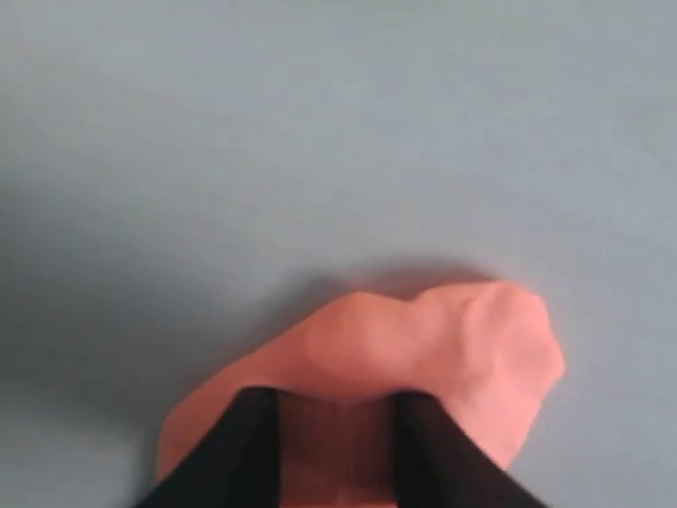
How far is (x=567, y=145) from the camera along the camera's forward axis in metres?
0.11

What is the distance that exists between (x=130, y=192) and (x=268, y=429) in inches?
1.86

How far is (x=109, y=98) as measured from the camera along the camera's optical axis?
11.2 cm

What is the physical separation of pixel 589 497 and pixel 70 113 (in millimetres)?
115

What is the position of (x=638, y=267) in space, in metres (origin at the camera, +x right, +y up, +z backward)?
(0.050, -0.002, -0.111)

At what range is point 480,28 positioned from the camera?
0.342 feet

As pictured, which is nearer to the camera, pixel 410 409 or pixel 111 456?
pixel 410 409

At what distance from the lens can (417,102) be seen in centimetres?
10.8

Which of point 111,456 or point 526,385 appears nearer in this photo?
point 526,385

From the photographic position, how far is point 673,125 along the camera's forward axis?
0.345 feet

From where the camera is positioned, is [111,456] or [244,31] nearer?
[244,31]

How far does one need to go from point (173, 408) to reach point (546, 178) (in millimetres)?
79

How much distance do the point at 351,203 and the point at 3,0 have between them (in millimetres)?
66

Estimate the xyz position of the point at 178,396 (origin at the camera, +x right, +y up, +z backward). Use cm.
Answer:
(-3.0, -2.7, -12.5)

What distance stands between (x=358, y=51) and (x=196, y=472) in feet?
0.22

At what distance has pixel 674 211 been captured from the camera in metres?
0.11

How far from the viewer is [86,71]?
11.1 centimetres

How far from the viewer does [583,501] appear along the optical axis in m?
0.12

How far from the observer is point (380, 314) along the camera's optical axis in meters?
0.11

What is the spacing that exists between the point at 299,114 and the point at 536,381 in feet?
0.19

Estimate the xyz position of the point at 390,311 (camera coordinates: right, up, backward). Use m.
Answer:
(0.008, -0.009, -0.107)
